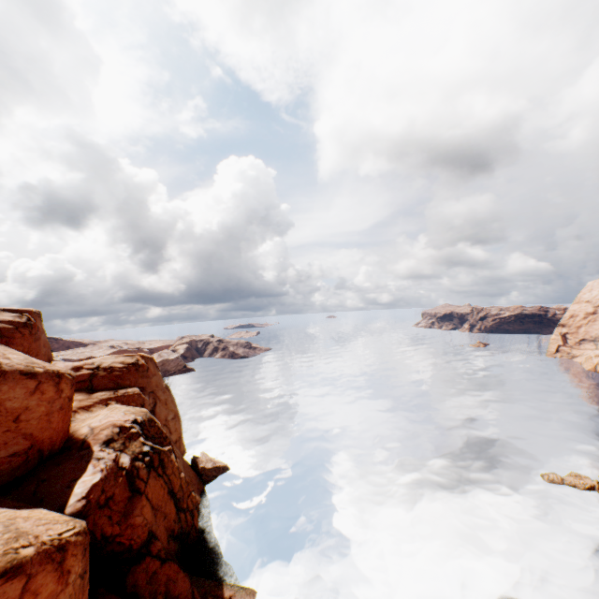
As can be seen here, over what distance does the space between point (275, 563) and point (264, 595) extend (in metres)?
3.36

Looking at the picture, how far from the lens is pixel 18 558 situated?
16.3m

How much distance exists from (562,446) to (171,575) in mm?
59200

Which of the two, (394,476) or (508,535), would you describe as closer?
(508,535)

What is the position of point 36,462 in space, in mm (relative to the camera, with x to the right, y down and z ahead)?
(-23051, 14289, 26203)

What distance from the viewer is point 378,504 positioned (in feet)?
128

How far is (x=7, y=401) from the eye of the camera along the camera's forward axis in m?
24.7

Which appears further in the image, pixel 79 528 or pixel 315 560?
pixel 315 560

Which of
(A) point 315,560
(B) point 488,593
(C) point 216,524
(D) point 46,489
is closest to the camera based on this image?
(D) point 46,489

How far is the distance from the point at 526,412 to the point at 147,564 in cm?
7229

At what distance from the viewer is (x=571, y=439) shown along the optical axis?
2029 inches

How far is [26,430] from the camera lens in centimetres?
2566

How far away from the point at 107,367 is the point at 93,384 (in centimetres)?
323

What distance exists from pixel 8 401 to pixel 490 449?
209 feet

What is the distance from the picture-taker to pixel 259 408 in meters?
76.6

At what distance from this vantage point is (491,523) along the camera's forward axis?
34469mm

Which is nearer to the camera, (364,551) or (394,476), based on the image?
(364,551)

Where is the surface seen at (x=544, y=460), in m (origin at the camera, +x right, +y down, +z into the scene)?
(37.67, 24.70, 46.09)

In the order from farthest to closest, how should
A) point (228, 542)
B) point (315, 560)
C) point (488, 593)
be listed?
1. point (228, 542)
2. point (315, 560)
3. point (488, 593)

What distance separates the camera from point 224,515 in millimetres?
38781

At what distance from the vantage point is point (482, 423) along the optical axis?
59844 millimetres

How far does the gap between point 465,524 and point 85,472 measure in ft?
131

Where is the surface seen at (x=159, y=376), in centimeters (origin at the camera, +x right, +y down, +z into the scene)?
(-2624, 1448, 5616)
